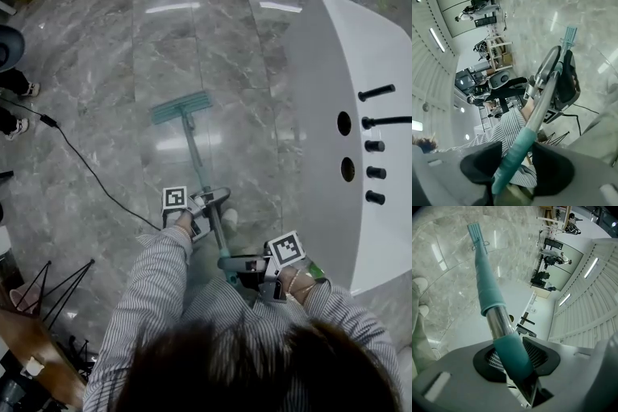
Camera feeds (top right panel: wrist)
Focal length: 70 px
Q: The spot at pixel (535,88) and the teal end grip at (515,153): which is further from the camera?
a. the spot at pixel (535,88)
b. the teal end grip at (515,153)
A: a.
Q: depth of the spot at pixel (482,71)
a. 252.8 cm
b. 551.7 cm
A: b.
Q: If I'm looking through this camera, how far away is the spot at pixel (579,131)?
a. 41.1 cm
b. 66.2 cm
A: b.
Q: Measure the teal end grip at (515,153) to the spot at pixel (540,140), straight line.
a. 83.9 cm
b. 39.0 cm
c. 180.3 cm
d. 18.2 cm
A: c.
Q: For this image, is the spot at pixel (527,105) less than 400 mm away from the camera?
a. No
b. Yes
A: b.
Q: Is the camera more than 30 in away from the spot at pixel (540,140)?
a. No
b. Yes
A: b.
